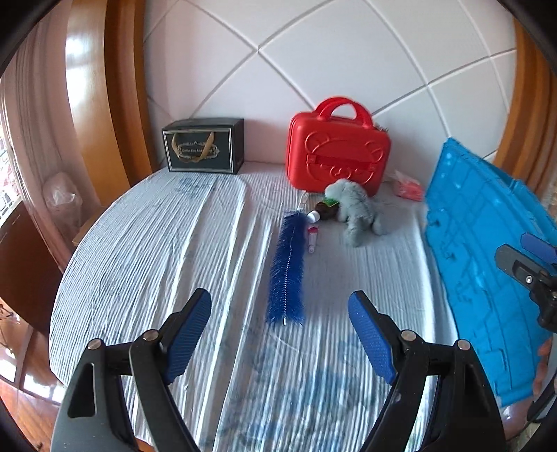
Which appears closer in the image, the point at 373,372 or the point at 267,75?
the point at 373,372

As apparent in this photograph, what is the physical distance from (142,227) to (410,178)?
34.87 inches

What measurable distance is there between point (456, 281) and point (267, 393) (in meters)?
0.41

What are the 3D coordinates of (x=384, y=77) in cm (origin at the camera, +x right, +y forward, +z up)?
(34.0, 47.6, 50.5)

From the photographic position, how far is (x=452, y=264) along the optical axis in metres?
0.33

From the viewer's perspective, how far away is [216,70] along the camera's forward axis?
0.53 metres

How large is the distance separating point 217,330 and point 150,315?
136 millimetres

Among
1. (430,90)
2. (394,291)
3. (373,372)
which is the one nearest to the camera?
(373,372)

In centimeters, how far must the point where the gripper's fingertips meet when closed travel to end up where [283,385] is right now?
23.5

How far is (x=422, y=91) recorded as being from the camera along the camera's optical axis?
46.8 centimetres

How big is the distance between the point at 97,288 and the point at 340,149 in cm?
68.3

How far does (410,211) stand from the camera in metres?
0.59

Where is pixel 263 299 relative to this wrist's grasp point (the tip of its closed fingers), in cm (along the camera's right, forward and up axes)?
(-2.6, 24.2, -8.1)

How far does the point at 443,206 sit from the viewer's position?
0.38 meters

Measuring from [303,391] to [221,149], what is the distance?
0.66 m

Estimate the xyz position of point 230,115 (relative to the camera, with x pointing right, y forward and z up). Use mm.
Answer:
(-165, 645, 419)

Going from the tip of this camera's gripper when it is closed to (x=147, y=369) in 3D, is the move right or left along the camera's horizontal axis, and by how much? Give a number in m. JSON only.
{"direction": "left", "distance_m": 0.045}

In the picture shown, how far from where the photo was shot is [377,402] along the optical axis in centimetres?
23.5

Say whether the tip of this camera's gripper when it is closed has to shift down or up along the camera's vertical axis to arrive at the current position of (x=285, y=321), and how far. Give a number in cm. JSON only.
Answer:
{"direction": "down", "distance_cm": 10.4}

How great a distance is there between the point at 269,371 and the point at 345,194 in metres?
0.42

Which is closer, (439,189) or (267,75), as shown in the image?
(439,189)

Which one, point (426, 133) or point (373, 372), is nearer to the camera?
point (373, 372)

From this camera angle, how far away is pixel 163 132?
0.58m

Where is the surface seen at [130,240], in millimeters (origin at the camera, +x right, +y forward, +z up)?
(-375, 451, -12)

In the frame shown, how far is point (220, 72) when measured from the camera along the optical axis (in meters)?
0.53

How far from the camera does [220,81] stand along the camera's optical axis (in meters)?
0.56

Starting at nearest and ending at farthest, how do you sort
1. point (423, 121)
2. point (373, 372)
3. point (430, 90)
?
point (373, 372)
point (430, 90)
point (423, 121)
